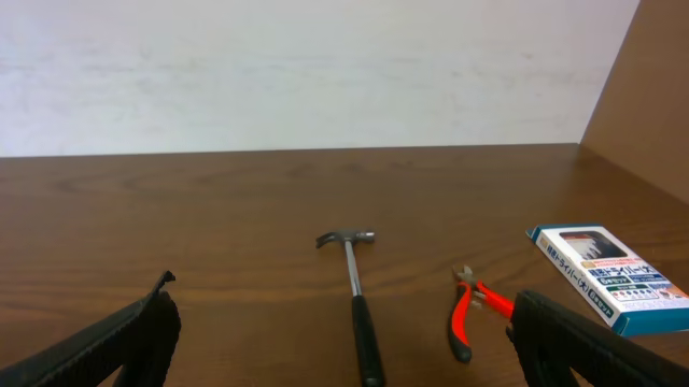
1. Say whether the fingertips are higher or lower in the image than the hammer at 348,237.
The fingertips are lower in the image.
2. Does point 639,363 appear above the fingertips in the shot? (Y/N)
N.
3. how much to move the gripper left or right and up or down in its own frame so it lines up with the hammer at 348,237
You'd move 0.6 cm right and 13.5 cm down.
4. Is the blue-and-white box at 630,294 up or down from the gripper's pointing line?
Go down.
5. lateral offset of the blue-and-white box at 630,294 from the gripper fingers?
I'd say 25.4 cm right.
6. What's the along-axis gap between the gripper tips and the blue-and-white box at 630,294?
Roughly 17.1 cm.
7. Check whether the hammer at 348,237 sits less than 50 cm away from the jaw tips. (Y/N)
Y
